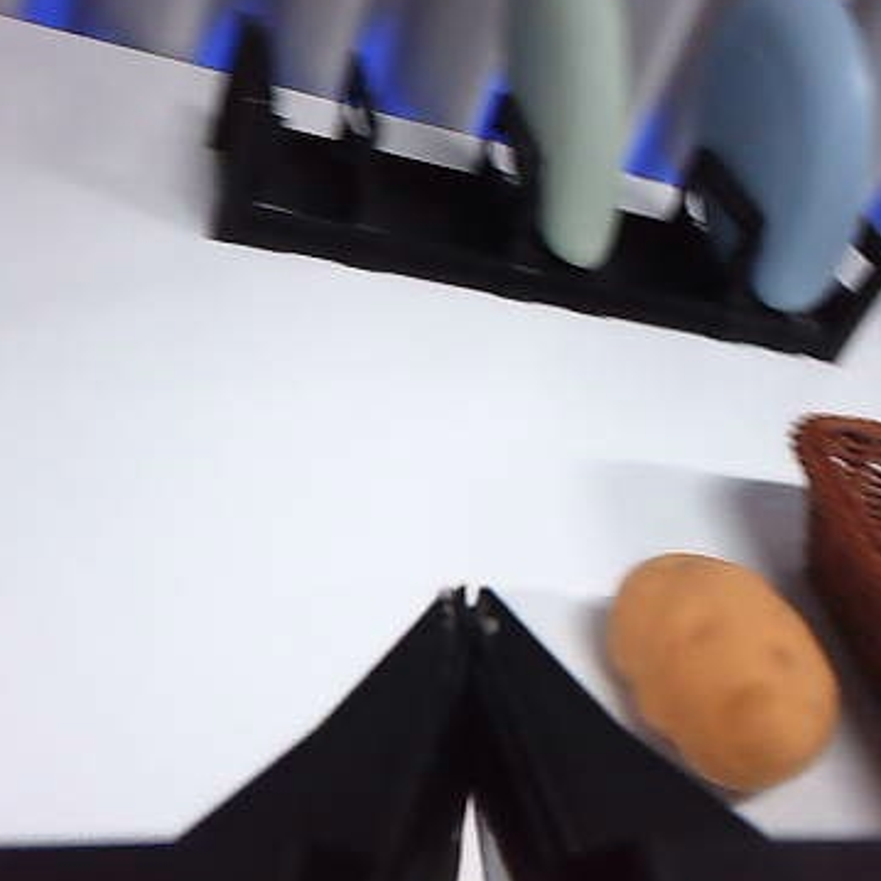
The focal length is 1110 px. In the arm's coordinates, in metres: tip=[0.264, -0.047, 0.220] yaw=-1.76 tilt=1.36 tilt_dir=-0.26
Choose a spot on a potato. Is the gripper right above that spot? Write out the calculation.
Potato: pixel (725, 666)
Spot straight below the gripper: below the image
Error right in the image ≈ 0.138 m
Error up in the image ≈ 0.163 m
Image right, in the arm's axes = (cos(yaw), sin(yaw)) = (cos(-1.76), sin(-1.76)) = (-0.188, -0.982)
Image up, in the arm's axes = (-sin(yaw), cos(yaw)) = (0.982, -0.188)
Move = error right × image right + error up × image up = 0.138 × (-0.188, -0.982) + 0.163 × (0.982, -0.188) = (0.134, -0.166) m
Target = tip + move = (0.264, -0.047) + (0.134, -0.166) = (0.398, -0.213) m
Length of the move = √(0.134² + (-0.166)²) = 0.213 m
Lined up (within 0.02 m)? 0.213 ≥ 0.02, so no
